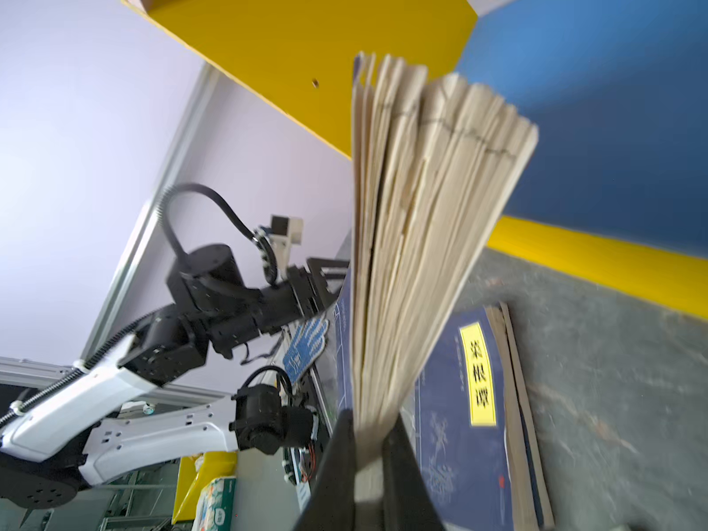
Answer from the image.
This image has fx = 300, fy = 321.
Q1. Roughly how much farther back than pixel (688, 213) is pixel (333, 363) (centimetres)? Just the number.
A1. 45.8

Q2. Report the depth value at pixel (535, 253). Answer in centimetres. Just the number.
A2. 31.6

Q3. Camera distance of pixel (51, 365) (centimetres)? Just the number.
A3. 67.0

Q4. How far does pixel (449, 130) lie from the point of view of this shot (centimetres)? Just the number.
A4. 6.8

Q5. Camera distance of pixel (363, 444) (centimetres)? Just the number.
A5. 7.8

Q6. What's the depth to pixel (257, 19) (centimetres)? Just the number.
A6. 24.1

